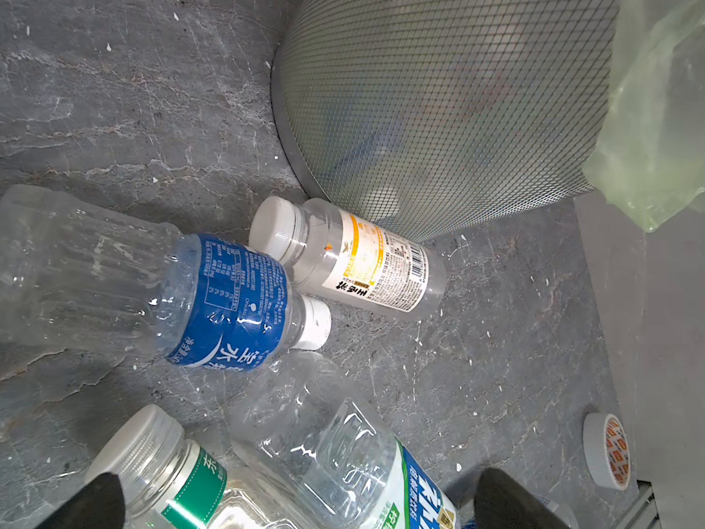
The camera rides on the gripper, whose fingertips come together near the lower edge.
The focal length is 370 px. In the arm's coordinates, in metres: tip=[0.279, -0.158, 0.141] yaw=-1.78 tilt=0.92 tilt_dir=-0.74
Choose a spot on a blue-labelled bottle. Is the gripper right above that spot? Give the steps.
Blue-labelled bottle: at (91, 279)
Spot straight below the gripper: (190, 459)
Error right in the image ≈ -0.050 m
Error up in the image ≈ 0.065 m
Image right, in the arm's axes = (cos(yaw), sin(yaw)) = (cos(-1.78), sin(-1.78)) = (-0.208, -0.978)
Image up, in the arm's axes = (-sin(yaw), cos(yaw)) = (0.978, -0.208)
Move = error right * image right + error up * image up = -0.050 * (-0.208, -0.978) + 0.065 * (0.978, -0.208) = (0.074, 0.035) m
Goal = tip + move = (0.279, -0.158) + (0.074, 0.035) = (0.353, -0.123) m
Distance to move = sqrt(0.074^2 + 0.035^2) = 0.082 m
Lined up (within 0.02 m)? 0.082 >= 0.02, so no
